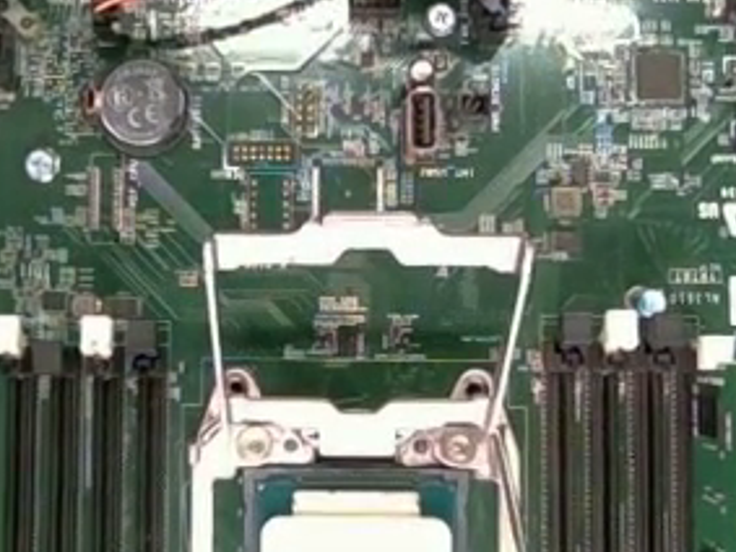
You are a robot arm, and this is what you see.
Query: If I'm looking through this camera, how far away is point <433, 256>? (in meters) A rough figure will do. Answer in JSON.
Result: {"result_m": 0.24}
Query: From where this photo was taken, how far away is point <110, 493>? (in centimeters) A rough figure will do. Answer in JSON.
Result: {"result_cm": 23}
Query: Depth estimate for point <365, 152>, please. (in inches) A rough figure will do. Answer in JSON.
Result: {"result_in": 10}
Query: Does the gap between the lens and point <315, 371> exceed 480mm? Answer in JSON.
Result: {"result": false}
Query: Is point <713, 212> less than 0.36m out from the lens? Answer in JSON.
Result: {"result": true}
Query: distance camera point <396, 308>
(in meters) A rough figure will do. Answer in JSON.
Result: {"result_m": 0.24}
